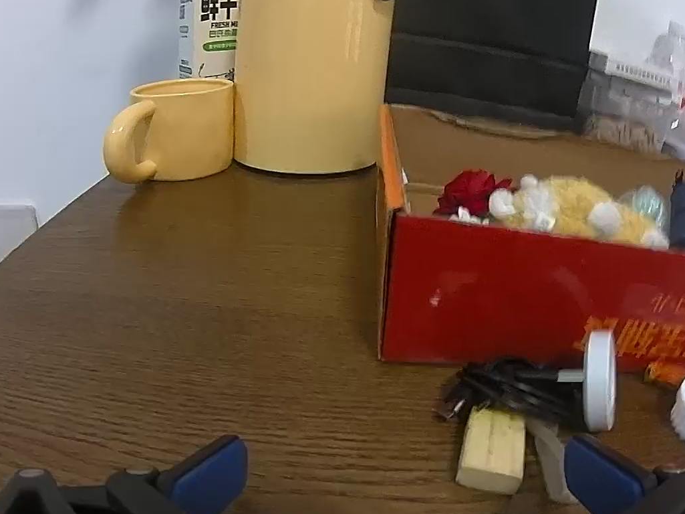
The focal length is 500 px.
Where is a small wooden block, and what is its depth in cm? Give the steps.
Pixel: (493, 444)
Endpoints: (462, 444), (524, 456)
Apparent span = √((524 - 462)² + (456 - 444)²) = 63 px
Physical span ≈ 2.2 cm
Distance from the camera = focal length × physical span / apparent span = 500 × 2.2 / 63 = 17.5 cm
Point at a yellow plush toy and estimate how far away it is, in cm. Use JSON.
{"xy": [563, 205], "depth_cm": 21.8}
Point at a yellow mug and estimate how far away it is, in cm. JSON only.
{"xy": [184, 138], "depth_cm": 36.0}
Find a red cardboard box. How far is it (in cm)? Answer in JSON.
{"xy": [463, 293], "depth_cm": 19.5}
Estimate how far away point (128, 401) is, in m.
0.177
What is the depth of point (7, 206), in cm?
65.3
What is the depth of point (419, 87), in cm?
50.1
